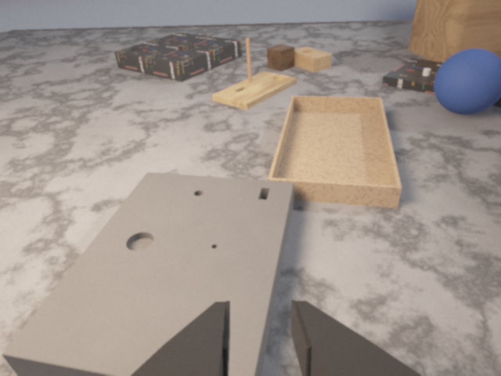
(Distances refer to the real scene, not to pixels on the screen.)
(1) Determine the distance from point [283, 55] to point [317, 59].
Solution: 5.6 cm
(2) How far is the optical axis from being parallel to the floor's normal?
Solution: 55 deg
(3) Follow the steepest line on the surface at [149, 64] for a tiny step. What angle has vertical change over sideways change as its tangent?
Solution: 90 deg
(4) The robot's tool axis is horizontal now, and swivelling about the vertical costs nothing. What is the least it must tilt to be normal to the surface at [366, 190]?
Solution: 0 deg
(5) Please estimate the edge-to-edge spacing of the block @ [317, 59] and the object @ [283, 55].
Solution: 0.6 cm
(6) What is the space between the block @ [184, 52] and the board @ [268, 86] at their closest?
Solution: 10.0 cm
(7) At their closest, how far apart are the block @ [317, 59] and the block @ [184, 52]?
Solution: 10.5 cm
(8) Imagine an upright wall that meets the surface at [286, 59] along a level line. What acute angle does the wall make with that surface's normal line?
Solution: 90 deg
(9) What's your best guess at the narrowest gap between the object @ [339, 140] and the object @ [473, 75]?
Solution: 6.2 cm
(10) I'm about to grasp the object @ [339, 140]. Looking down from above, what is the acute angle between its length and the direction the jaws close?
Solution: 77 deg
